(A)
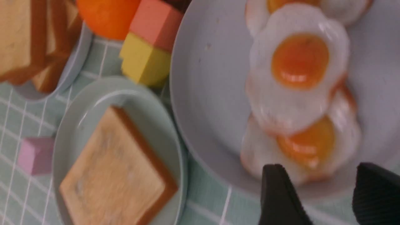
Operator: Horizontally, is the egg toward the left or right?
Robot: Right.
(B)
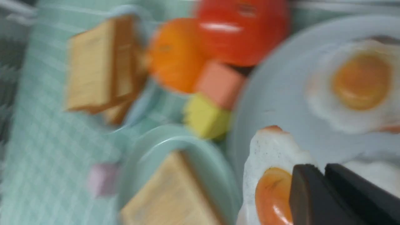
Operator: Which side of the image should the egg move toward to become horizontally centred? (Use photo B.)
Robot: Left.
